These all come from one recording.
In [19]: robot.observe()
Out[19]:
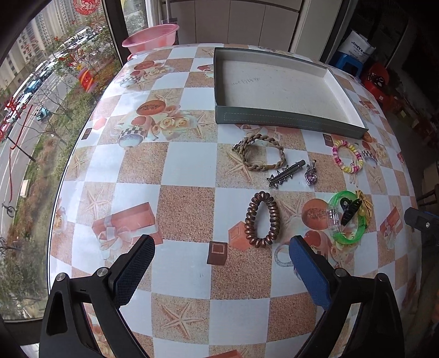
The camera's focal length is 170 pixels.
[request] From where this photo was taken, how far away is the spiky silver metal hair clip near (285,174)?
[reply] Maybe 20.3 centimetres.
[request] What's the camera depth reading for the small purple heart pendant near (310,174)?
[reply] Roughly 20.8 centimetres.
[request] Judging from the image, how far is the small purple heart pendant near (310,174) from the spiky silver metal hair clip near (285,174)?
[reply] I'd say 4.2 centimetres.
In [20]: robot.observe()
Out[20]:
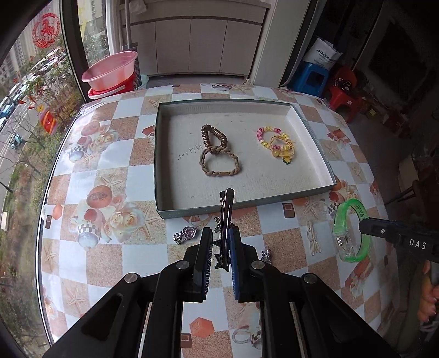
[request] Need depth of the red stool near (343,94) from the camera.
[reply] It's 120.9 centimetres away.
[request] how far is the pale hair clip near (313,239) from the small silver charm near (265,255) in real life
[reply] I'd say 9.0 centimetres.
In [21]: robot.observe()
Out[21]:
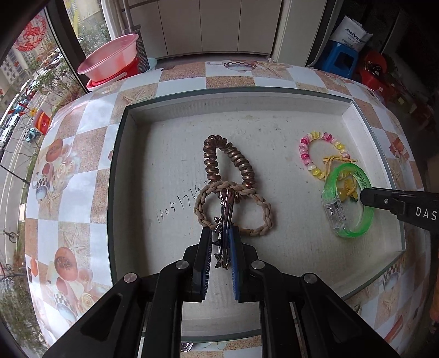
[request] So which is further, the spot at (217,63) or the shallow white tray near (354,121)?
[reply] The spot at (217,63) is farther.
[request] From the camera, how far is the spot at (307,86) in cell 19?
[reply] It's about 28.7 centimetres away.
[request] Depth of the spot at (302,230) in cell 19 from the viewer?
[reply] Looks like 18.6 centimetres.
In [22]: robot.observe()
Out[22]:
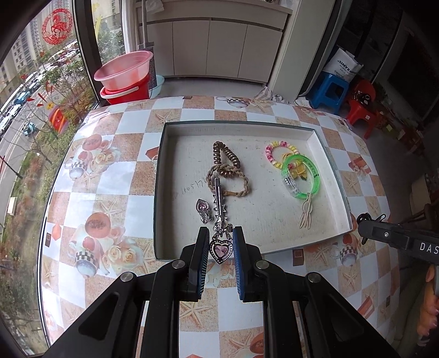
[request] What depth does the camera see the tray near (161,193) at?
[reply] 22.3 centimetres from the camera.
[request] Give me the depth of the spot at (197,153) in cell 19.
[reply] Around 21.6 centimetres.
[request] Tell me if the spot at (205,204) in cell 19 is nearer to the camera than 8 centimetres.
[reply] No
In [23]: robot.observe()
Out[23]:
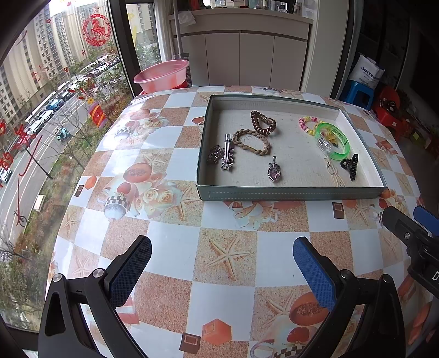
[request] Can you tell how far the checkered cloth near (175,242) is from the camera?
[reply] I'd say 18.6 centimetres.
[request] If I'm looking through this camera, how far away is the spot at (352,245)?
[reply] The spot at (352,245) sits about 16.6 centimetres away.
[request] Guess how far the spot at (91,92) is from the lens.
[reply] 63.1 centimetres, roughly.
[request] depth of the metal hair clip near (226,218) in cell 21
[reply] Around 13.1 centimetres.
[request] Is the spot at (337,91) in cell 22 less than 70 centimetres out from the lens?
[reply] No
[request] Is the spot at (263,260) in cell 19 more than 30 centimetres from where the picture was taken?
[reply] No
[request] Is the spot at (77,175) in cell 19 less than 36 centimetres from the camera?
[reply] Yes
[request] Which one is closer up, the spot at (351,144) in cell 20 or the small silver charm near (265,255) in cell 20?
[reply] The small silver charm near (265,255) in cell 20 is closer.
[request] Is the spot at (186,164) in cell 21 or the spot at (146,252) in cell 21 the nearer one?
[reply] The spot at (146,252) in cell 21 is in front.
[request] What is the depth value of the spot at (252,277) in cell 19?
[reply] About 16.5 centimetres.
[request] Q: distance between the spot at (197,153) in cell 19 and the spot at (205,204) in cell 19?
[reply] Around 6.9 centimetres, point to point.
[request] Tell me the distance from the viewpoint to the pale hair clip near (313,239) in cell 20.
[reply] I'd say 23.6 centimetres.
